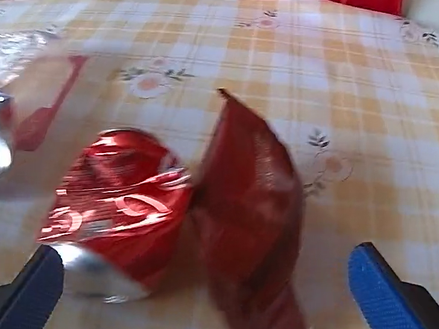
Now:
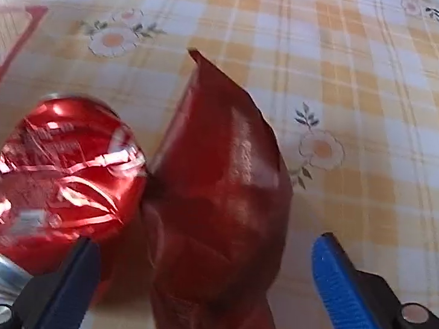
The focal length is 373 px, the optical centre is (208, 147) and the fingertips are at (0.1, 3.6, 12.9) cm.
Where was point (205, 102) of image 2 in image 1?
[235, 130]
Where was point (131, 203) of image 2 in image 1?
[180, 211]
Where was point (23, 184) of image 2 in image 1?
[87, 201]
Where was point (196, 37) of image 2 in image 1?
[220, 78]
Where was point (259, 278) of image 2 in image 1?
[284, 268]
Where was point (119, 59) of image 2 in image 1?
[156, 100]
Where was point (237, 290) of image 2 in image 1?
[267, 279]
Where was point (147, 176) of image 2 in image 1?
[193, 189]
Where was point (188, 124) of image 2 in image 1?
[222, 142]
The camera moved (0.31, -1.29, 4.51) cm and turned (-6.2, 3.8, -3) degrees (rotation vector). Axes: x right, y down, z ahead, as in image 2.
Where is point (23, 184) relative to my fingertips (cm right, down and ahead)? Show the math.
Same point in image 1: (87, 201)
Lens distortion: too large to triangulate
Depth by eye: about 15.0 cm
Right of the camera: about -8.2 cm
Down from the camera: about 1.6 cm
From the fingertips = (right, down, depth) - fingertips = (-8.2, 1.6, 15.0) - (0.1, 3.6, 12.9) = (-8.3, -2.0, 2.1) cm
Would closing now pinch that exact spot? no
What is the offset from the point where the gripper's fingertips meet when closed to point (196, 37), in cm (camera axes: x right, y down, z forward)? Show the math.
Same point in image 1: (220, 78)
Lens distortion: small
Corrected for the turn = (220, 78) rotated by (6.2, -3.8, 3) degrees = (200, 35)
Disparity in x = 200 - 196 = 4 px, too small to triangulate
Depth by eye: about 28.9 cm
Right of the camera: about -1.0 cm
Down from the camera: about -8.9 cm
From the fingertips = (right, down, depth) - fingertips = (-1.0, -8.9, 28.9) - (0.1, 3.6, 12.9) = (-1.1, -12.5, 16.0) cm
Would closing now pinch that exact spot? no
